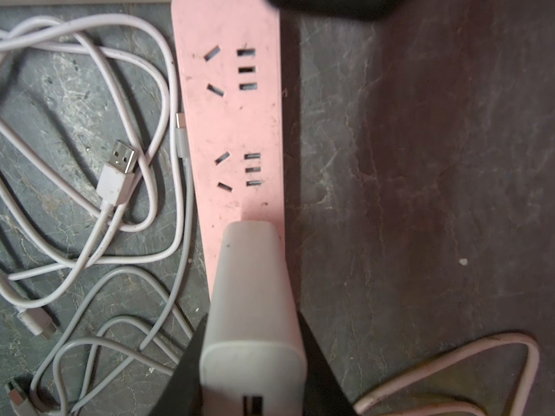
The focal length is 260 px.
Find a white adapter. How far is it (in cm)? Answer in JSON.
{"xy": [251, 270], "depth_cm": 8.4}
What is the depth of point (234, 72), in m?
0.111
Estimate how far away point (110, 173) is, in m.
0.133
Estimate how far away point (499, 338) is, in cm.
21.7
